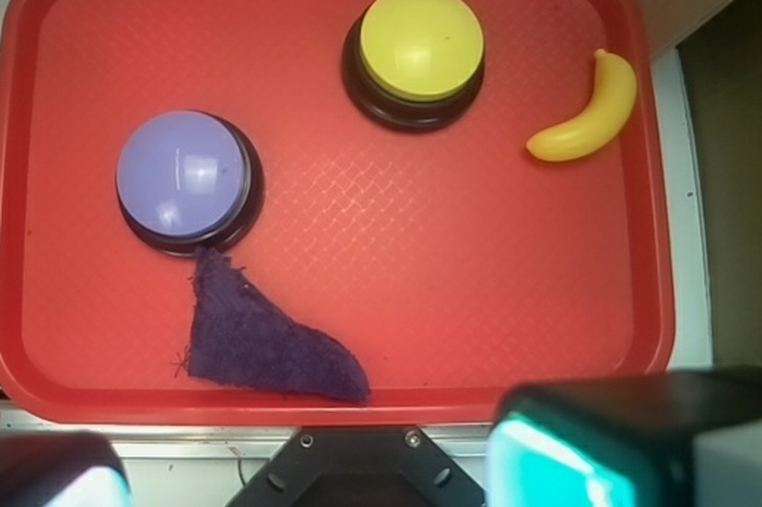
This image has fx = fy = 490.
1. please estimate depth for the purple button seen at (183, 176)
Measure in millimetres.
Depth: 255 millimetres.
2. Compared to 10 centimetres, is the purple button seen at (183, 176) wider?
No.
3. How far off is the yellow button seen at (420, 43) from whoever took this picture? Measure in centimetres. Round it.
About 26 centimetres from the camera.
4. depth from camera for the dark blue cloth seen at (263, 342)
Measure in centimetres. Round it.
It's roughly 27 centimetres from the lens.
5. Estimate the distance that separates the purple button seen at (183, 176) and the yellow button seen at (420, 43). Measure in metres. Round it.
I get 0.15 metres.
